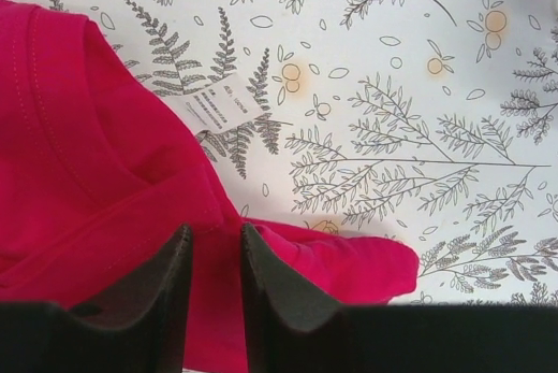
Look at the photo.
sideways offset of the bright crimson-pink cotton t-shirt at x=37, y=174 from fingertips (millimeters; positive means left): 73
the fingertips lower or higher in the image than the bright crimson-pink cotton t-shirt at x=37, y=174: lower
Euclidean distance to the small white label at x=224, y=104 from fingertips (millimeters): 71
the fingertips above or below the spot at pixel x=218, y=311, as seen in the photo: above
